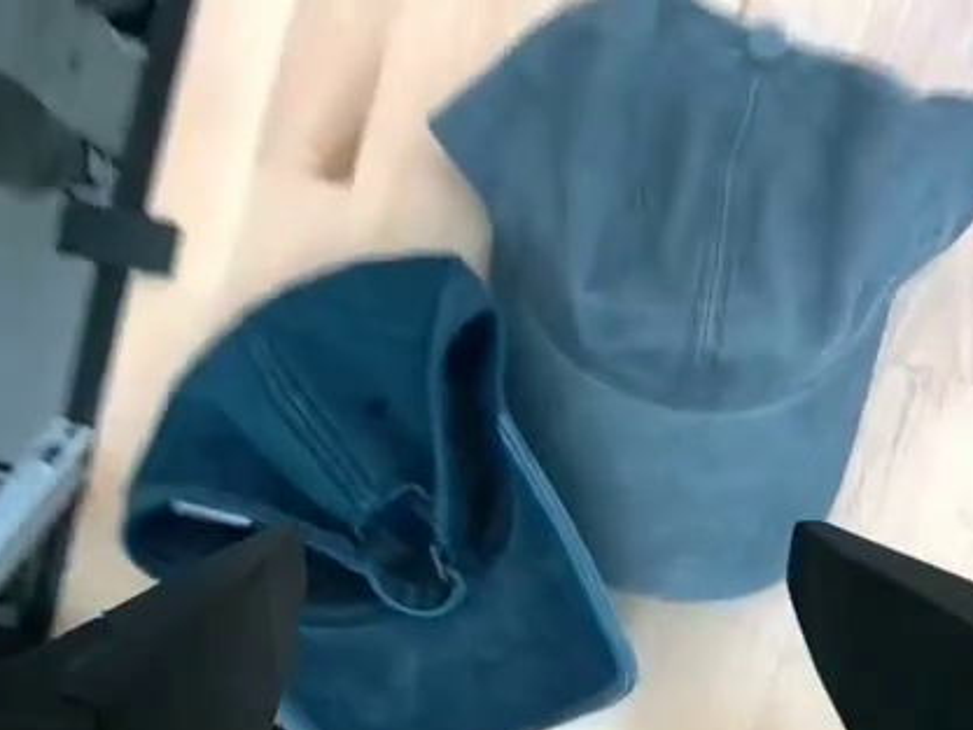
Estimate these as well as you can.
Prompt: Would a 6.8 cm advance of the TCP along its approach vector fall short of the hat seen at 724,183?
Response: yes

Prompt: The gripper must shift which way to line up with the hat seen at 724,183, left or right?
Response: right

